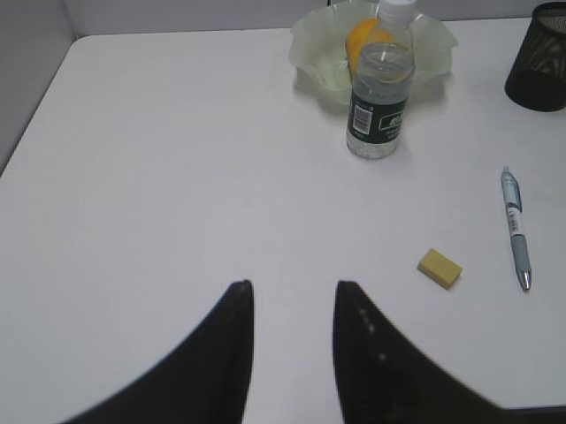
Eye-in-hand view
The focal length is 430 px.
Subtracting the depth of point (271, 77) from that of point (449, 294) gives -22.2 centimeters.
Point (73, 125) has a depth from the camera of 54.6 centimeters.
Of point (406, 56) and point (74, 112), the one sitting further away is point (74, 112).
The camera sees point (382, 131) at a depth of 45.7 centimeters.
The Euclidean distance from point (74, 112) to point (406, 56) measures 41.3 centimeters.
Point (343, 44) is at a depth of 62.5 centimeters.
